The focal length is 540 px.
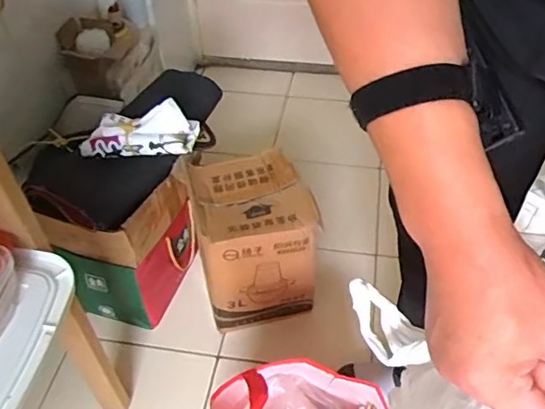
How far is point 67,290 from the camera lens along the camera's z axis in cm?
61.1

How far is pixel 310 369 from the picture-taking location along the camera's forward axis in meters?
0.797

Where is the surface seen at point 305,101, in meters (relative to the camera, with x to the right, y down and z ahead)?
(0.108, -0.338, 1.754)

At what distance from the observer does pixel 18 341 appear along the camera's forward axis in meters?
0.581

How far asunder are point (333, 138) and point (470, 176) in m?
1.327

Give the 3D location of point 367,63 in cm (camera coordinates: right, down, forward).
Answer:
(5.6, -8.3, 31.6)

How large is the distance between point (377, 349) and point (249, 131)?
126.2 centimetres

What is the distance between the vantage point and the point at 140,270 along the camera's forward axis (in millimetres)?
1024

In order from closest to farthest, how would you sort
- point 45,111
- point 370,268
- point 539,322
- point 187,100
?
point 539,322 < point 187,100 < point 370,268 < point 45,111

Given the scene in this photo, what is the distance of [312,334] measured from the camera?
43.60 inches

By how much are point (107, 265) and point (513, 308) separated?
85.2 centimetres

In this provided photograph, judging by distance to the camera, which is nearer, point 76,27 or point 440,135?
point 440,135

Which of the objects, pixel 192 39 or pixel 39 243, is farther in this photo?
pixel 192 39

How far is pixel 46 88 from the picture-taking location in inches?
59.59

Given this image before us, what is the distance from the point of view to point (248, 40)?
1.851 metres

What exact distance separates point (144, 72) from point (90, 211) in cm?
64.9

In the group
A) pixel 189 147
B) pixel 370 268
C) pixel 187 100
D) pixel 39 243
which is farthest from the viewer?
pixel 370 268

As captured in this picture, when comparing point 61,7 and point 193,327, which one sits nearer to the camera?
point 193,327

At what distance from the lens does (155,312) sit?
113.0 cm

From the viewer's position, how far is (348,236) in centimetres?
137.4

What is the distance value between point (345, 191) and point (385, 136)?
3.808 ft

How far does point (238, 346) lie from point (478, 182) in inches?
34.11

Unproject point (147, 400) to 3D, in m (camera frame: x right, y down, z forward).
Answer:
(-0.240, 0.375, 1.038)
